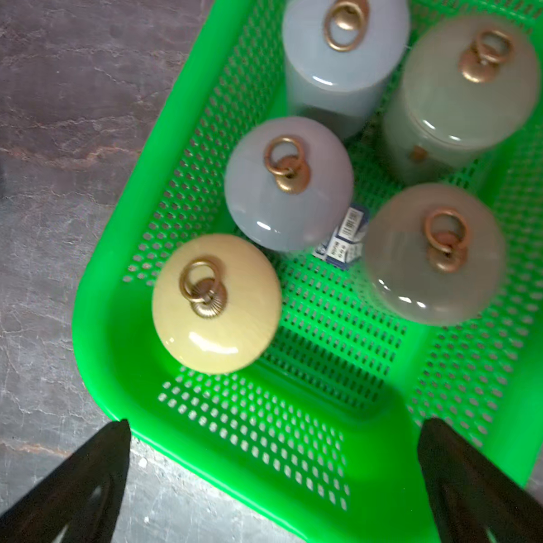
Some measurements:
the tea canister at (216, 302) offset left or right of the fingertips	3.1cm to the left
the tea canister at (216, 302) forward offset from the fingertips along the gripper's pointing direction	8.4cm
